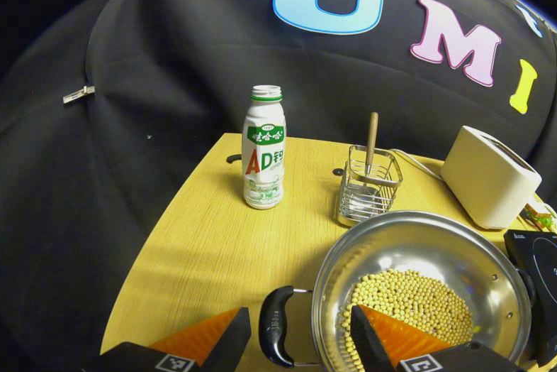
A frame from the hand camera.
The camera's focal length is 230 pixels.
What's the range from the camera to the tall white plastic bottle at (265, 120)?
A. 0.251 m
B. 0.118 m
A
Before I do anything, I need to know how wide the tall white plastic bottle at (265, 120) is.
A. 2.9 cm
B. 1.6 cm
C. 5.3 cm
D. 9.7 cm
C
